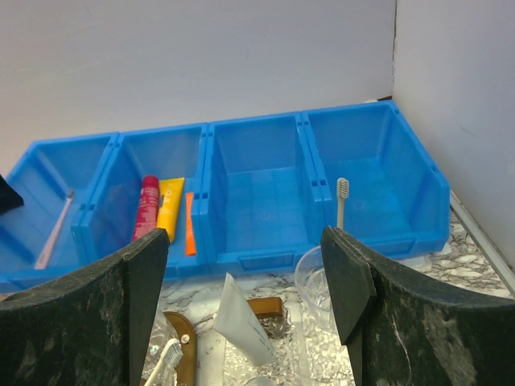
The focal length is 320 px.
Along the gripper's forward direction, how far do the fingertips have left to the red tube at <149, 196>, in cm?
Only counting the approach direction, the red tube at <149, 196> is forward of the fingertip plane by 27.4 centimeters.
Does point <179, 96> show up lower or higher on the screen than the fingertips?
Point <179, 96> is higher in the picture.
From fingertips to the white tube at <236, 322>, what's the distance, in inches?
Distance from the claw tips to the white tube at <236, 322> is estimated at 6.6 inches.
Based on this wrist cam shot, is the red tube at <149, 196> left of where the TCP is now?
Yes.
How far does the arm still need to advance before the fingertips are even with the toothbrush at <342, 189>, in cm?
Along the gripper's pointing direction, the toothbrush at <342, 189> lies ahead of the fingertips by 14.2 centimeters.
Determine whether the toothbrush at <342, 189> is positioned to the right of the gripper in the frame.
Yes.
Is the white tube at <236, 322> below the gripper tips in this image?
Yes.
